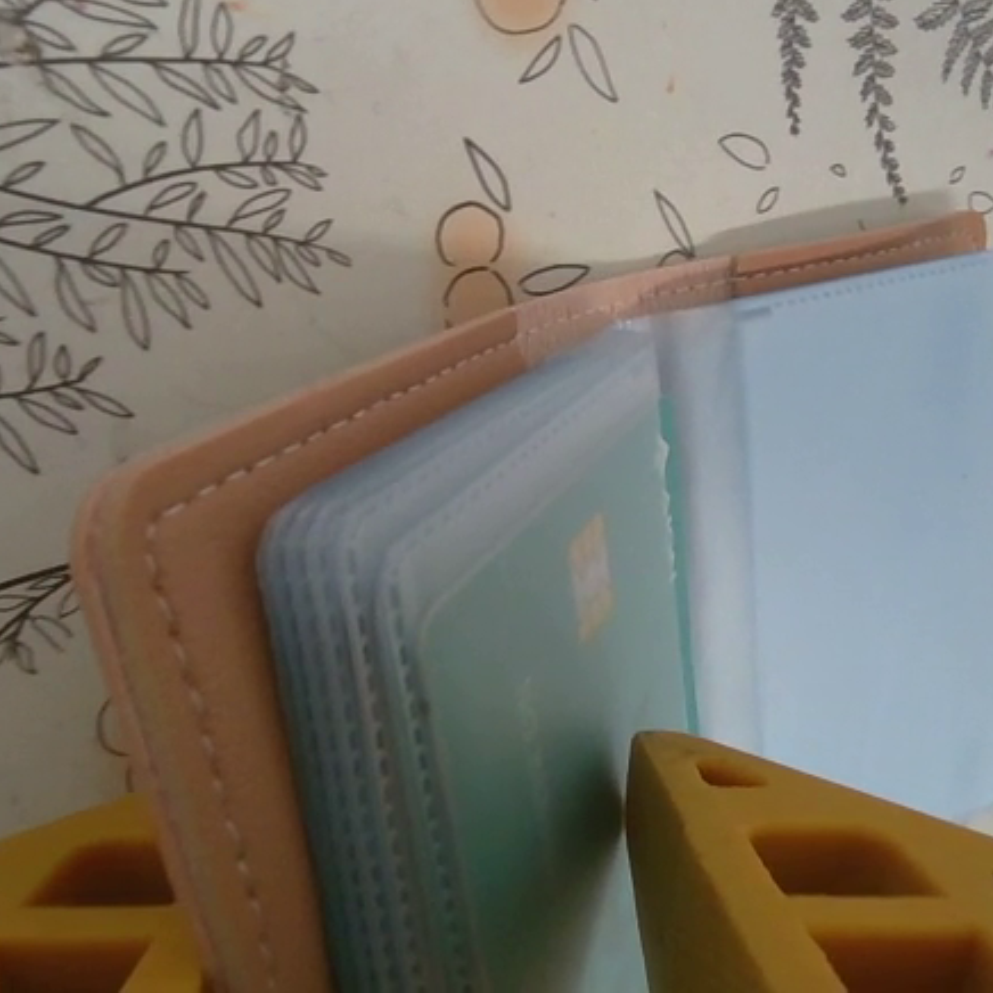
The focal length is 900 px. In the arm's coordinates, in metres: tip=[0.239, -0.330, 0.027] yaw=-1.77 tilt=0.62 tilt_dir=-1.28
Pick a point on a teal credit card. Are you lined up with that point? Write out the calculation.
Teal credit card: pixel (545, 657)
Where the gripper would land if lowered straight down: (480, 780)
Gap right in the image ≈ -0.002 m
Gap up in the image ≈ 0.020 m
Image right, in the arm's axes = (cos(yaw), sin(yaw)) = (cos(-1.77), sin(-1.77)) = (-0.198, -0.980)
Image up, in the arm's axes = (-sin(yaw), cos(yaw)) = (0.980, -0.198)
Move = gap right × image right + gap up × image up = -0.002 × (-0.198, -0.980) + 0.020 × (0.980, -0.198) = (0.020, -0.002) m
New position = tip + move = (0.239, -0.330) + (0.020, -0.002) = (0.259, -0.332) m
Distance to move = √(0.020² + (-0.002)²) = 0.02010 m
Lined up (within 0.02 m)? 0.02010 ≥ 0.02, so no
